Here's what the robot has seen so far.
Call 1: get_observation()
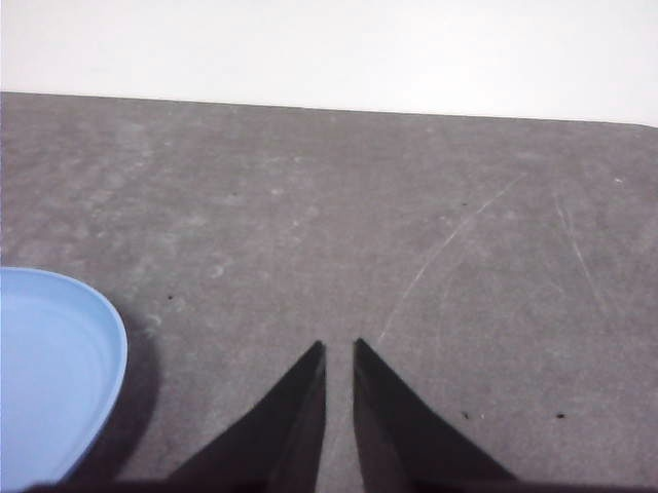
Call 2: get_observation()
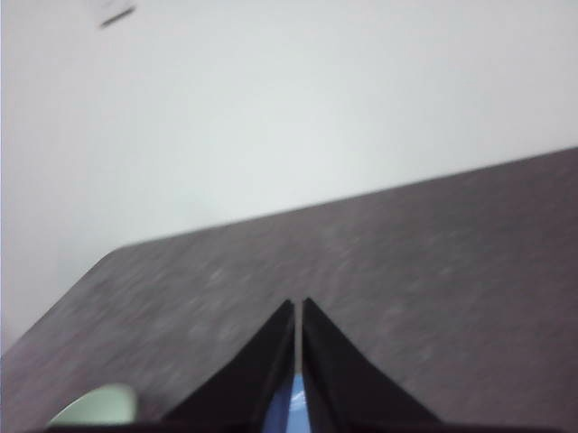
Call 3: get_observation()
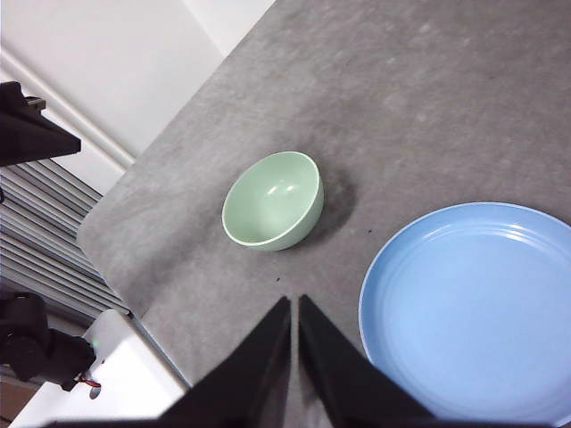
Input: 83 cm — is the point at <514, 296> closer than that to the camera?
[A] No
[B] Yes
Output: B
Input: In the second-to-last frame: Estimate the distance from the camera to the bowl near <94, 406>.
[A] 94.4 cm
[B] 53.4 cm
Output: B
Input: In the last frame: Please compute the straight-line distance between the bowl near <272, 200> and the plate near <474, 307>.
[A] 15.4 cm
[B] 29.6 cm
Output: B
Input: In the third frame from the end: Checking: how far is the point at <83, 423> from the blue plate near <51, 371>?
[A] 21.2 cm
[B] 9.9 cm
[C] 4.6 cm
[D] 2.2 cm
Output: C
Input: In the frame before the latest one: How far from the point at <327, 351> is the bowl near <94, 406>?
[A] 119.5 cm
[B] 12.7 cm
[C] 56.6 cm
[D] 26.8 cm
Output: C
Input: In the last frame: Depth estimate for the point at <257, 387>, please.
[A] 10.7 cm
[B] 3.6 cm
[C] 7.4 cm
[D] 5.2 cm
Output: C
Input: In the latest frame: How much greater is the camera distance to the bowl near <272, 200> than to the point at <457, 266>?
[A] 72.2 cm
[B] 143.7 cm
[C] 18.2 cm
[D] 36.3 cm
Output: C
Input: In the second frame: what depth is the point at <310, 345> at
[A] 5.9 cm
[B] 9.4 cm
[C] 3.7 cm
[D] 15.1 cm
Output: B
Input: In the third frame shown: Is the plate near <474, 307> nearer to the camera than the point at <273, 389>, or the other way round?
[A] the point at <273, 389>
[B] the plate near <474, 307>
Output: A
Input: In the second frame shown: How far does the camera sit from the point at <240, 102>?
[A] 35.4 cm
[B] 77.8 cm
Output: B
